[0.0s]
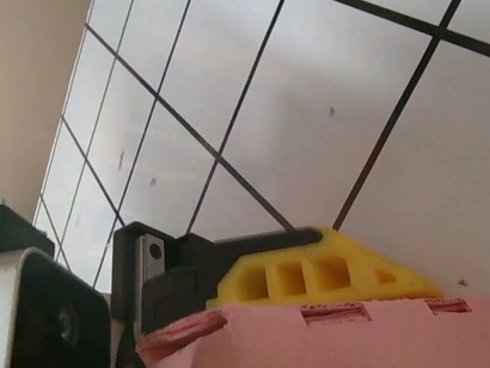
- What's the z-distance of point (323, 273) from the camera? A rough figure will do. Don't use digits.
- One hundred thirty-six millimetres
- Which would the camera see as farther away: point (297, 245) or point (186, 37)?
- Point (186, 37)
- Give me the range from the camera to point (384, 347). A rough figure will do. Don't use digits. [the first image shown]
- One hundred two millimetres
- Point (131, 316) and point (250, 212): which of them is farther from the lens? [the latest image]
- Point (250, 212)
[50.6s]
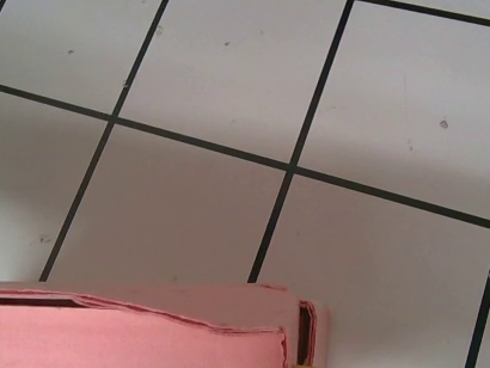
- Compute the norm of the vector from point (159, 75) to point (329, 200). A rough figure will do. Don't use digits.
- One hundred fourteen millimetres
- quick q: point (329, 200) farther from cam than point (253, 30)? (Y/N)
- N
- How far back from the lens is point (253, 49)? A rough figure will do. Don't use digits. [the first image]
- Two hundred sixty-two millimetres
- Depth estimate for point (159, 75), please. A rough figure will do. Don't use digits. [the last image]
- Two hundred sixty millimetres
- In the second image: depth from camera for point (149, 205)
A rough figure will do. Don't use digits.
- Two hundred thirty-seven millimetres
